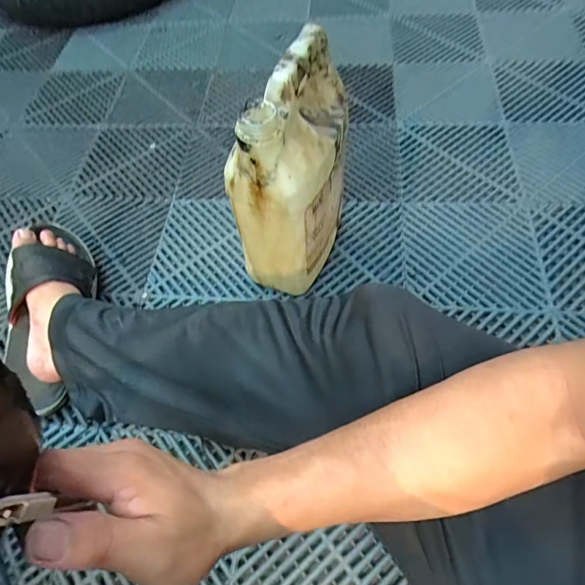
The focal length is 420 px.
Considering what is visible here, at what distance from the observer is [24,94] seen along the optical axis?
913 millimetres

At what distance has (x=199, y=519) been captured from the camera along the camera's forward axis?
0.772 feet

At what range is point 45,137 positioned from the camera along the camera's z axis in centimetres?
84.0

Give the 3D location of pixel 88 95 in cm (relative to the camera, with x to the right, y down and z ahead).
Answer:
(-44.5, -42.9, 90.8)

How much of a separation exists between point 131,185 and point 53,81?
41.8cm

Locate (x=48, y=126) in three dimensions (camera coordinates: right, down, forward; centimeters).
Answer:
(-50.5, -34.5, 86.2)

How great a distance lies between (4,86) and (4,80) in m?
0.03

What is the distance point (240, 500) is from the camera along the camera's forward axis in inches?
10.04

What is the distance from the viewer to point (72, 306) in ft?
1.67

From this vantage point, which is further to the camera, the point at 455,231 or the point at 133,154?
the point at 133,154

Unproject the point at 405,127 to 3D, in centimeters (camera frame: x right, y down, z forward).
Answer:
(20.5, -30.0, 75.6)

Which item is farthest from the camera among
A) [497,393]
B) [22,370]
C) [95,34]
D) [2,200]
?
[95,34]

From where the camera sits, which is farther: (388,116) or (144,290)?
(388,116)

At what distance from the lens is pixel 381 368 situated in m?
0.35

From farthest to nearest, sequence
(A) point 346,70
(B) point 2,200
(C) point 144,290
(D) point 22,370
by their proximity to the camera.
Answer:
1. (A) point 346,70
2. (B) point 2,200
3. (C) point 144,290
4. (D) point 22,370

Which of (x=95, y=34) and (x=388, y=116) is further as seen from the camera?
(x=95, y=34)

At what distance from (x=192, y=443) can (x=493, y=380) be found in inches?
14.85

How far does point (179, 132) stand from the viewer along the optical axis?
813mm

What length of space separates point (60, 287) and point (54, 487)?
378 millimetres

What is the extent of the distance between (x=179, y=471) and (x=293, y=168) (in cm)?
29.0

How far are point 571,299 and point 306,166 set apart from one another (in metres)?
0.43

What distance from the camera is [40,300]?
0.52 m

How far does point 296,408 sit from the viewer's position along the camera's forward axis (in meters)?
0.40
